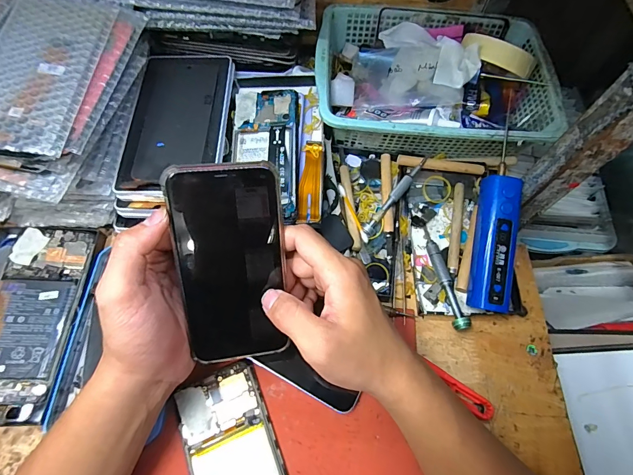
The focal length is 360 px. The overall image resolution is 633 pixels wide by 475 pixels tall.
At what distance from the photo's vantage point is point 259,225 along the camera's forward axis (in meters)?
0.258

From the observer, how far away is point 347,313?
0.240 m

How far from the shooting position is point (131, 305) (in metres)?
0.224

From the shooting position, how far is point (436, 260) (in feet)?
1.203

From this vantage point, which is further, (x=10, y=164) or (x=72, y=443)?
(x=10, y=164)

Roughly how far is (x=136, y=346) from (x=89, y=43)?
27.5 centimetres

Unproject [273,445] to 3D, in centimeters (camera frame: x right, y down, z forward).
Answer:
(-3.5, 17.3, 30.5)

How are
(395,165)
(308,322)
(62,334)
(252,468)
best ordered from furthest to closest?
(395,165) > (62,334) > (252,468) > (308,322)

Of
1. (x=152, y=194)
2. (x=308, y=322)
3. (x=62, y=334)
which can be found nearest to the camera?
(x=308, y=322)

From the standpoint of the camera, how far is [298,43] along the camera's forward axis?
44.4 centimetres

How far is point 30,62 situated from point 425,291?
0.413m

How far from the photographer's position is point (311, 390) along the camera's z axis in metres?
0.328

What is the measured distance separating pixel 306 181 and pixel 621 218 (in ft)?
1.832

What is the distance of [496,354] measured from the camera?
0.345 metres

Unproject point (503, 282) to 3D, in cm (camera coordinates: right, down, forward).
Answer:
(17.7, 4.2, 33.1)

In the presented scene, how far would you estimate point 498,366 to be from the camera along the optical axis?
34.0cm

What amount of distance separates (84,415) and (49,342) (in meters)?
0.130

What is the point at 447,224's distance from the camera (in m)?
0.397

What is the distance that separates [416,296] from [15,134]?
372mm

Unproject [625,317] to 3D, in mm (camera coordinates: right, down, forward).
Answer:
(358, 92, 402)

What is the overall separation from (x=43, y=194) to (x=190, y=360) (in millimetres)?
189

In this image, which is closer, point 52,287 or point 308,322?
point 308,322
